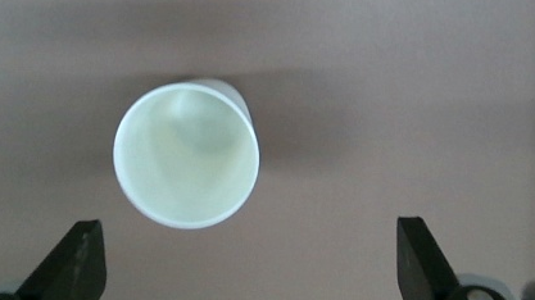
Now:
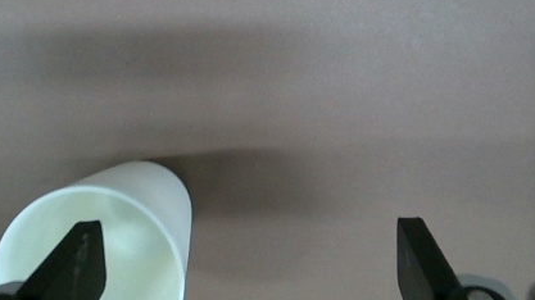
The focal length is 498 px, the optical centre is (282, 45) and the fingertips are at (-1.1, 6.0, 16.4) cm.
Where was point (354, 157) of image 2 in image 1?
[382, 73]
